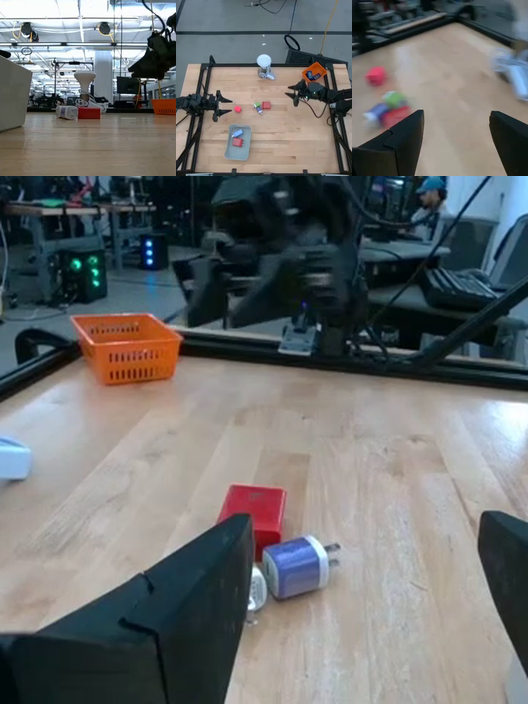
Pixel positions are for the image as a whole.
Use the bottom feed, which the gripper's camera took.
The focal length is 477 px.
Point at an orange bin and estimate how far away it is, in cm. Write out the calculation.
Pixel: (126, 343)
Opposite edges: (81, 349), (179, 349)
Size in the image = 179 - 81 = 98 px
Real size ≈ 12.1 cm
Depth = focal length · real size / size in the image = 477 · 12.1 / 98 = 58.9 cm
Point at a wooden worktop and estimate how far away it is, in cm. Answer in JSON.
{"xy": [436, 470], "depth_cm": 48.3}
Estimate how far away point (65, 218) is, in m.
4.200
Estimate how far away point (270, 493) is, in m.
0.355
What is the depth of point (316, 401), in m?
0.624
